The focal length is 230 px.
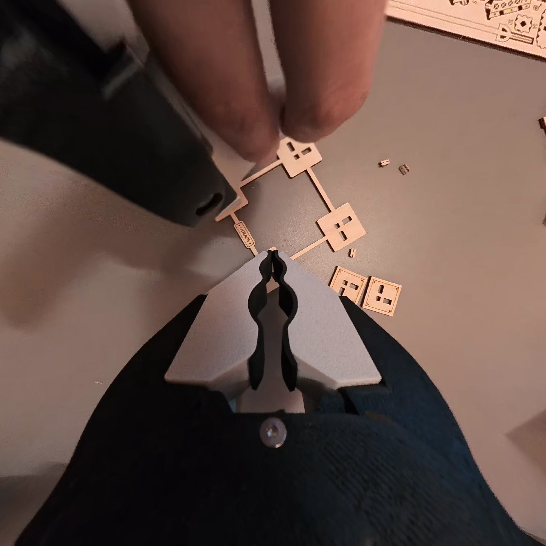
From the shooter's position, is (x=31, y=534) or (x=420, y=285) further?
(x=420, y=285)

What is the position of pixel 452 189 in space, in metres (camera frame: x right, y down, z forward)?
(0.127, -0.059, 0.162)

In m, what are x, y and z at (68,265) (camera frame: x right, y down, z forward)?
(-0.138, -0.005, 0.154)

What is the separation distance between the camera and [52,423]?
154 millimetres

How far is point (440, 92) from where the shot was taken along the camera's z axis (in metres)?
0.161

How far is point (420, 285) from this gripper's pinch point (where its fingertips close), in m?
0.107

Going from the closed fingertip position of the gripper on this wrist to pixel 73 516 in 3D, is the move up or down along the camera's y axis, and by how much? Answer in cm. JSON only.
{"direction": "down", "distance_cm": 5.6}

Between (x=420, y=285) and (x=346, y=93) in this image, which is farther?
(x=420, y=285)

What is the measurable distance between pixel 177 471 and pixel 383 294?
0.492 feet

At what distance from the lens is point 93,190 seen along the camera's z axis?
15.5 centimetres

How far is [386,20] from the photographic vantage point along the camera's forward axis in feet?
0.523

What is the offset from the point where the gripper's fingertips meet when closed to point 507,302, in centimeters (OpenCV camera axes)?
(16.7, 3.5, 1.0)

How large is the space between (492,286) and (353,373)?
166 mm

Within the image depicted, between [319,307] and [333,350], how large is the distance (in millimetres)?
20

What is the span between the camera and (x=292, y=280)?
104 mm

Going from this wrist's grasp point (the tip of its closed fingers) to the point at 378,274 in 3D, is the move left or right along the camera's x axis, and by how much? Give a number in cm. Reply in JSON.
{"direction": "right", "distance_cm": 7.4}

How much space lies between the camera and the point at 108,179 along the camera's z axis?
0.116 ft

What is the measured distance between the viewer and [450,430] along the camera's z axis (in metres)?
0.054

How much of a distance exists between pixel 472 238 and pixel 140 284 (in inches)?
9.20

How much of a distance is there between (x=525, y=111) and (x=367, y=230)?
14.1 cm

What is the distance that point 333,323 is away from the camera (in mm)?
82

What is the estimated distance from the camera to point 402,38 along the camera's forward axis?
160 mm

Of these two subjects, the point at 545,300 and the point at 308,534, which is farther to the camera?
the point at 545,300

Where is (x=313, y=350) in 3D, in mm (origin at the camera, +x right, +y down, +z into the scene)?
(13, 24, 72)

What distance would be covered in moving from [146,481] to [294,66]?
0.088 meters
